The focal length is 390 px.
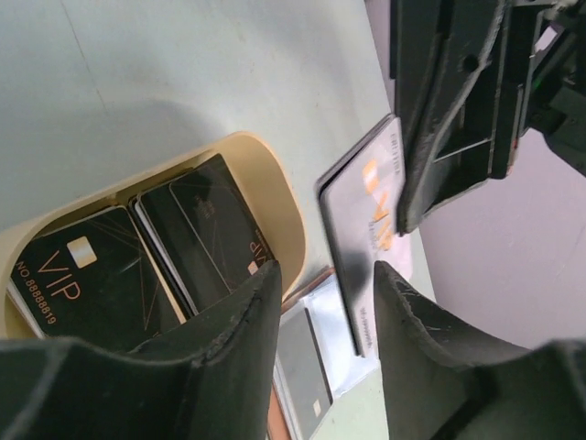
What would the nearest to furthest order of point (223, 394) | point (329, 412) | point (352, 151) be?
point (223, 394) < point (352, 151) < point (329, 412)

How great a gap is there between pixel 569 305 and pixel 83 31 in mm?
863

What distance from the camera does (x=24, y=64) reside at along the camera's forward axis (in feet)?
0.61

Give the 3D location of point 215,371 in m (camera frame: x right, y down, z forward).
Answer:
(-0.012, 0.024, 0.062)

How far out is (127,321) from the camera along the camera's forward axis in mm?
176

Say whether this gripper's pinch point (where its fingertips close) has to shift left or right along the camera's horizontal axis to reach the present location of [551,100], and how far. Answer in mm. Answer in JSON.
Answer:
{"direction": "right", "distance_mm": 157}

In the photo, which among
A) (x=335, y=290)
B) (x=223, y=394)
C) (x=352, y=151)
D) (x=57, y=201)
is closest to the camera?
(x=223, y=394)

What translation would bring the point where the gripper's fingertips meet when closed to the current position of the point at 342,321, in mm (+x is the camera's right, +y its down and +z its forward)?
(36, 79, 226)

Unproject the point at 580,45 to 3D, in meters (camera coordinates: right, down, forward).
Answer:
(0.182, -0.111, 0.231)

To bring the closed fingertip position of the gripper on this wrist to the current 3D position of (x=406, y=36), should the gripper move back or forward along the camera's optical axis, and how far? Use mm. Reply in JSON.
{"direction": "forward", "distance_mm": 35}

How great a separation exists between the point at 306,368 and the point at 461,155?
0.653 ft

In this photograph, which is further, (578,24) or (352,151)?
(578,24)

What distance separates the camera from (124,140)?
22.3 cm

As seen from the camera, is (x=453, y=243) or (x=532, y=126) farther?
(x=453, y=243)

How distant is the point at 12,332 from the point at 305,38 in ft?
1.42

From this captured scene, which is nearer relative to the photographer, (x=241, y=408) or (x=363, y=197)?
(x=241, y=408)

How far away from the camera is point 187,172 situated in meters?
0.23

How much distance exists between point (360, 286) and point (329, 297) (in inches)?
8.86

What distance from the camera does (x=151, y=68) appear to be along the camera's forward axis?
0.25 m

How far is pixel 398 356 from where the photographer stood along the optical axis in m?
0.09

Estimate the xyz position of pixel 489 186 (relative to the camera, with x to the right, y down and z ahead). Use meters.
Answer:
(0.399, -0.068, 0.762)

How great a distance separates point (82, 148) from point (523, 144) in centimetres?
76.4

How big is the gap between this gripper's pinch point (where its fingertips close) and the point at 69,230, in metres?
0.10

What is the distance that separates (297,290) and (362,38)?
55.0cm

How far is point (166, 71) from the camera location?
260 millimetres

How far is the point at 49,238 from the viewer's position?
0.511 feet

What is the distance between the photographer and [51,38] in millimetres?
200
